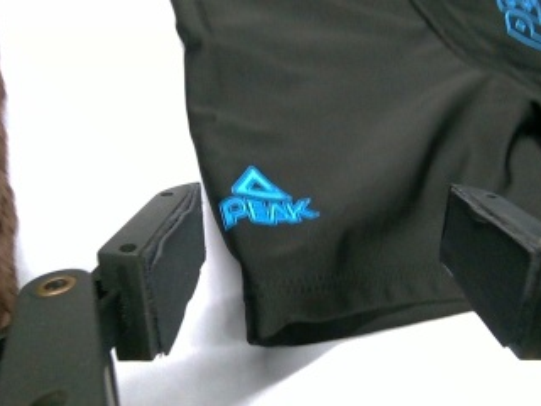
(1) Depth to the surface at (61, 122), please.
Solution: 15.3 cm
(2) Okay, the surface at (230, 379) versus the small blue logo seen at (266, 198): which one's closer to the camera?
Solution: the surface at (230, 379)
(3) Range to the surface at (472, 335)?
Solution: 13.9 cm
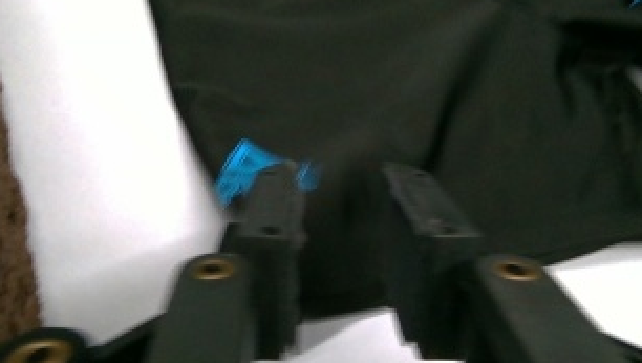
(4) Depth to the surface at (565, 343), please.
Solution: 5.6 cm
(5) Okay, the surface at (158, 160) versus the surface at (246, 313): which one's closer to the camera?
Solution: the surface at (246, 313)
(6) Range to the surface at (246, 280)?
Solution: 7.1 cm
